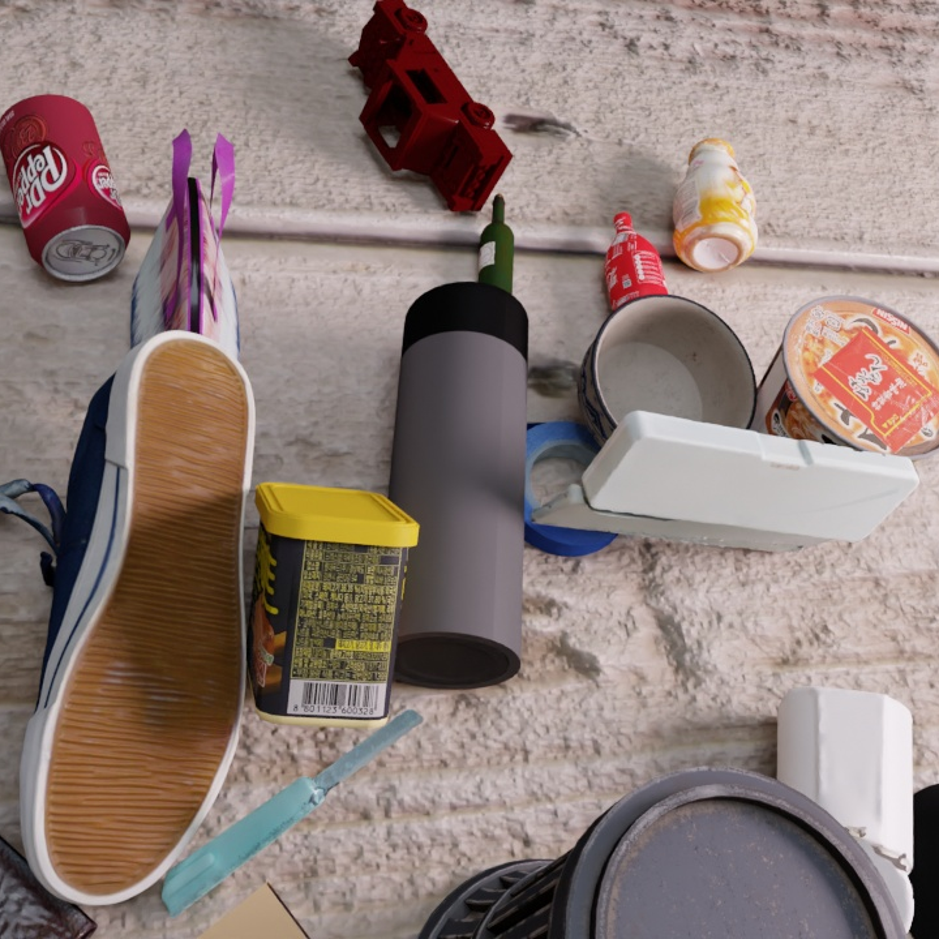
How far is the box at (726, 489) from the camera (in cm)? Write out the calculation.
Edges: (535, 518), (918, 482)
True span across the line of sight ≈ 23.0 cm
Apparent span = √((918 − 535)² + (518 − 482)²) = 385 px
Focal length ≈ 1200 px
Depth = focal length × true span / apparent span = 1200 × 23.0 / 385 = 71.7 cm
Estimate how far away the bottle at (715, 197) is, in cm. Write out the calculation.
Edges: (715, 138), (714, 272)
True span across the line of sight ≈ 10.4 cm
Apparent span = √((715 − 714)² + (272 − 138)²) = 134 px
Depth = focal length × true span / apparent span = 1200 × 10.4 / 134 = 93.1 cm
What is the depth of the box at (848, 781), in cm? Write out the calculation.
Edges: (906, 707), (905, 927)
True span across the line of sight ≈ 12.4 cm
Apparent span = √((906 − 905)² + (927 − 707)²) = 220 px
Depth = focal length × true span / apparent span = 1200 × 12.4 / 220 = 67.6 cm
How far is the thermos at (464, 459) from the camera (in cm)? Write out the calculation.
Edges: (459, 282), (451, 688)
True span across the line of sight ≈ 24.6 cm
Apparent span = √((459 − 451)² + (688 − 282)²) = 406 px
Depth = focal length × true span / apparent span = 1200 × 24.6 / 406 = 72.7 cm
